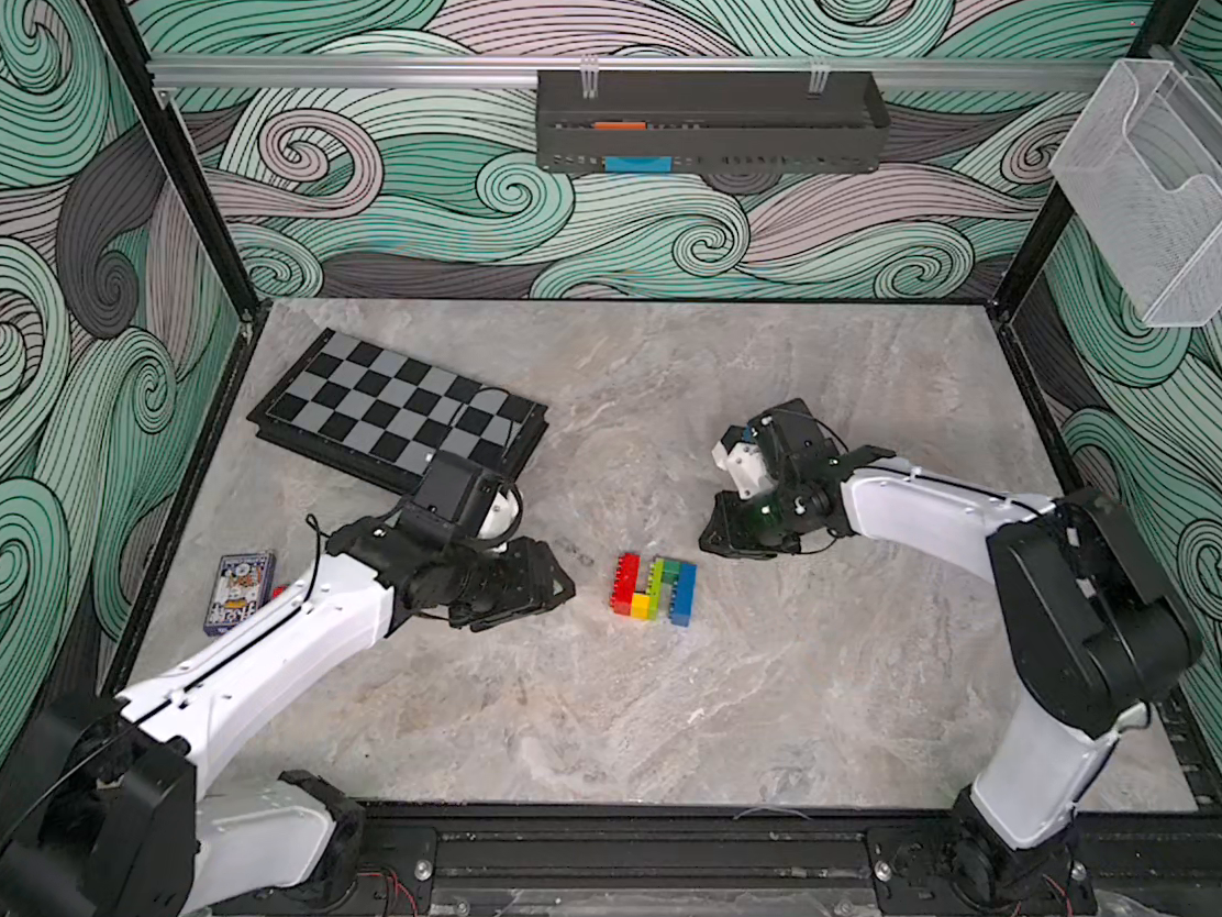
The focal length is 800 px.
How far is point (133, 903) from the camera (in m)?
0.405
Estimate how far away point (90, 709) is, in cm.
43.0
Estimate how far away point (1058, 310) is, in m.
1.151
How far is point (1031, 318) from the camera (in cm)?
121.7
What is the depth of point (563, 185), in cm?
112.6
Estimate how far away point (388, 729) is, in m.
0.835
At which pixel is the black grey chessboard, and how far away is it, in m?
(367, 408), 1.064 m
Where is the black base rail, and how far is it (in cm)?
(437, 866), 75.2 cm
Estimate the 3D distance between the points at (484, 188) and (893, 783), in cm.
87.6
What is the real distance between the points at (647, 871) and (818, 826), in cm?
17.2
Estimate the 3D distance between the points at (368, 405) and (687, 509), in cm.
44.1
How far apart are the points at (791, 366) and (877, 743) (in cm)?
51.3
